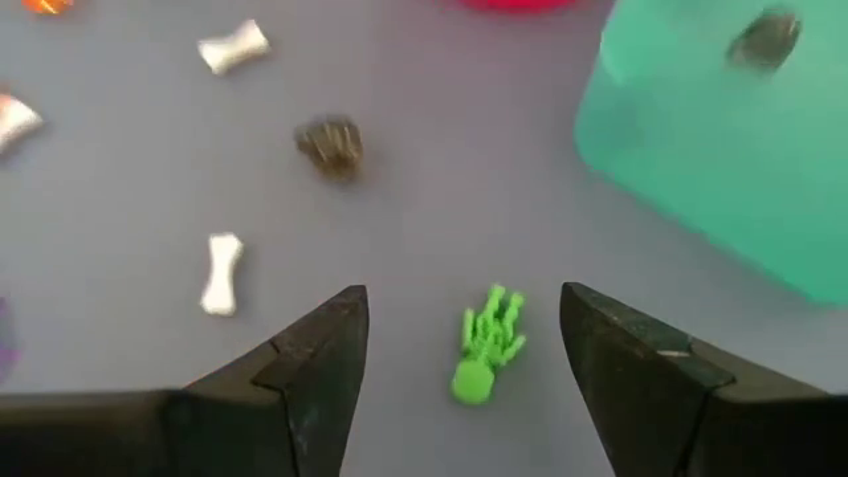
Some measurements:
(1) Compute the distance along the gripper's forward axis from the finger tips to the teal bin seen at (x=710, y=127). Roughly is fine. Use a full sentence.
Solution: The approach depth from the fingertips to the teal bin seen at (x=710, y=127) is about 0.07 m.
(2) L/R offset to the small green skeleton trinket seen at (x=493, y=345) from the tips? Roughly is fine. Use a full sentence.
Solution: The left-right offset of the small green skeleton trinket seen at (x=493, y=345) with respect to the end effector is 0.01 m to the right.
(3) What two moves in the plane at right angles to the fingers would put the TCP in line with the teal bin seen at (x=710, y=127)? Roughly is fine. Use a full sentence.
Solution: For a straight-on approach to the teal bin seen at (x=710, y=127), shift the end effector 0.10 m to the right and 0.04 m up.
